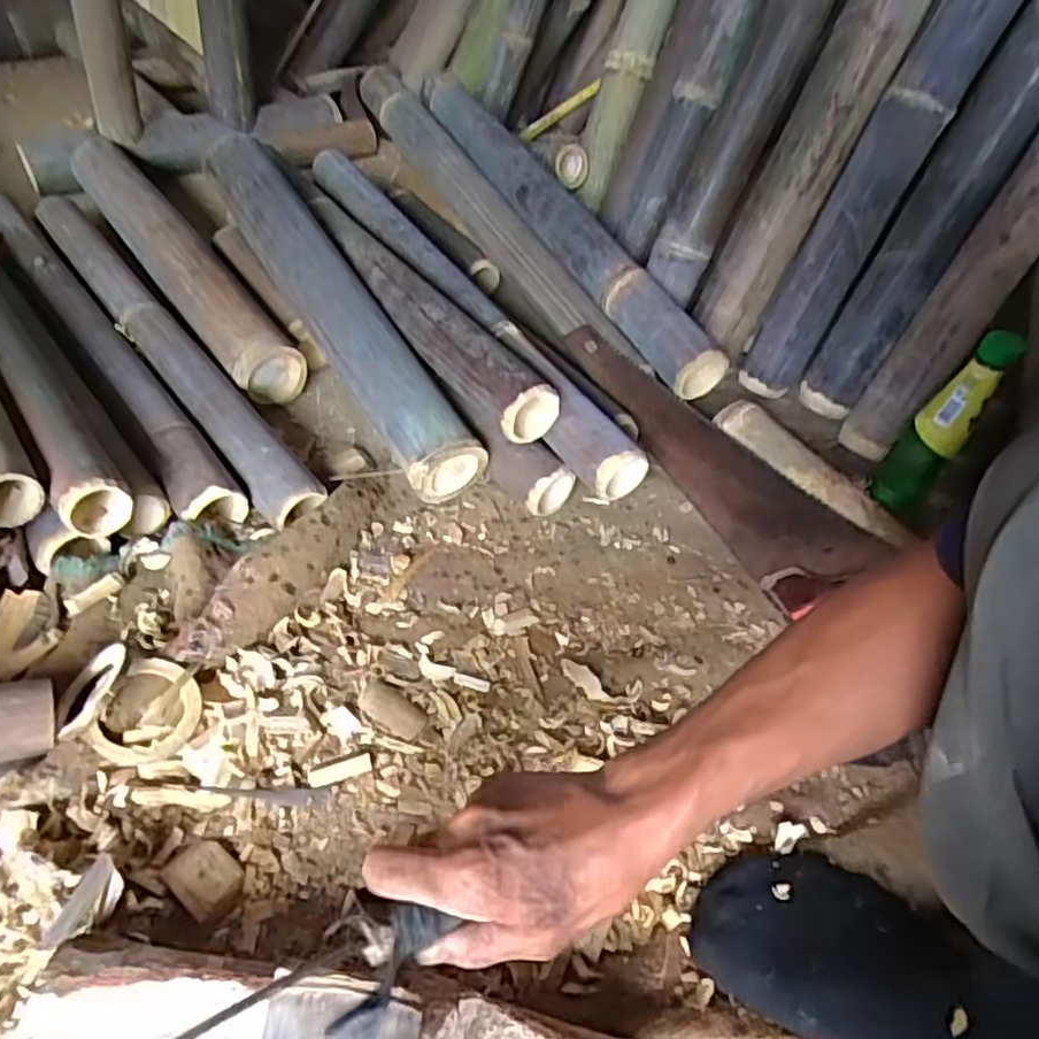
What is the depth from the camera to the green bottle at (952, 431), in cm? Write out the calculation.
Opposite edges: (1011, 330), (883, 507)
True size parallel to the image plane: about 20.3 cm
Size in pixels = sqrt((1011 - 883)^2 + (507 - 330)^2) = 218 px
Focal length: about 750 px
Distance from the camera = focal length * true size / size in pixels = 750 * 20.3 / 218 = 69.8 cm
